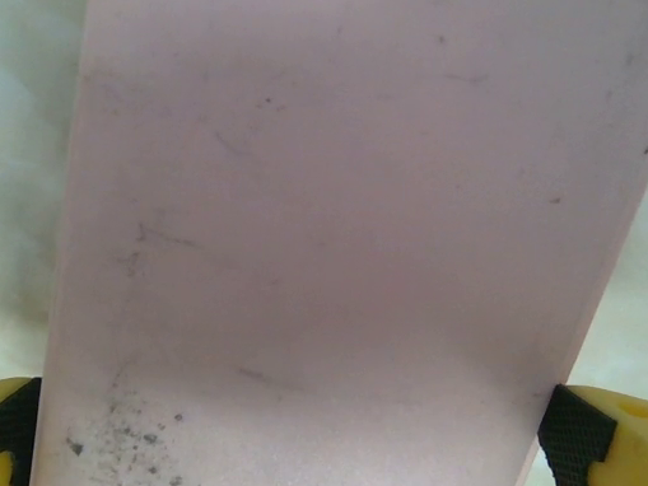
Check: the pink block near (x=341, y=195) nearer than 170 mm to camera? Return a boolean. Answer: True
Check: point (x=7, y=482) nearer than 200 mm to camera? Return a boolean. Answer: True
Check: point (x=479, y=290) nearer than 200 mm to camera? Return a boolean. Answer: True
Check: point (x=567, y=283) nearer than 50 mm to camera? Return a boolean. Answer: False
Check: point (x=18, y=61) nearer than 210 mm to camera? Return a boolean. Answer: True
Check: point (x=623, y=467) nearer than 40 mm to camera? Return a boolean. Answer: False
